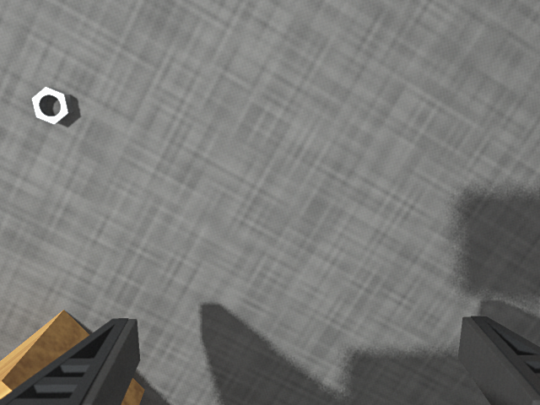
Aligning the claw with the nut seen at column 42, row 105 in the tool frame takes 78mm left and 59mm up.
The forward offset of the nut seen at column 42, row 105 from the gripper's fingertips along the tool axis is 37mm.
Projected onto the approach axis, the distance from the fingertips to the spot at column 24, row 201 comes to 38mm.
Pointing the fingers straight at the spot at column 105, row 29 calls for a shift of 57mm left and 82mm up.
Straight-line range from the fingertips to the spot at column 451, row 239: 69mm.
